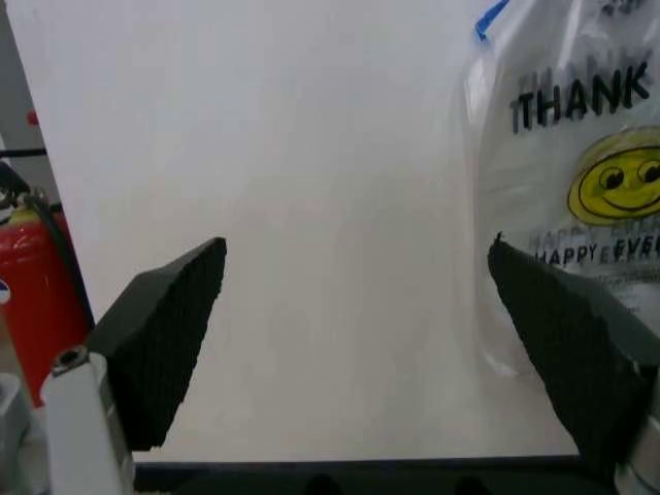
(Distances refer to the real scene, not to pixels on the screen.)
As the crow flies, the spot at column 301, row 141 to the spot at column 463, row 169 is 21.8 cm.
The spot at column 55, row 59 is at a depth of 49.0 cm.
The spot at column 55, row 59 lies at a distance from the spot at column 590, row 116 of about 71.5 cm.
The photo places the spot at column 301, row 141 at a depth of 46.4 cm.
